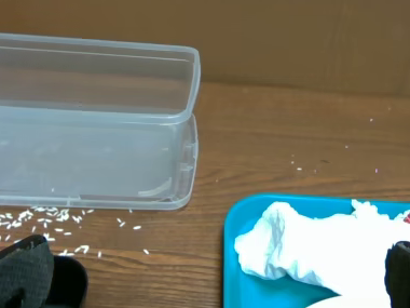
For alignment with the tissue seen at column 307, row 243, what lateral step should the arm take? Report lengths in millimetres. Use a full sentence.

The left/right displacement of the tissue seen at column 307, row 243 relative to the tool tip is 65 mm to the right.

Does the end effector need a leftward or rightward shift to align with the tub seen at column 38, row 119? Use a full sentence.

To line up with the tub seen at column 38, row 119, the gripper must shift left.

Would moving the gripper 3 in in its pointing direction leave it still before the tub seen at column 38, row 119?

yes

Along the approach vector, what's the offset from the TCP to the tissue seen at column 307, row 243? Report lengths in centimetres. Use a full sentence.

Projected onto the approach axis, the distance from the fingertips to the tissue seen at column 307, row 243 comes to 13.2 cm.

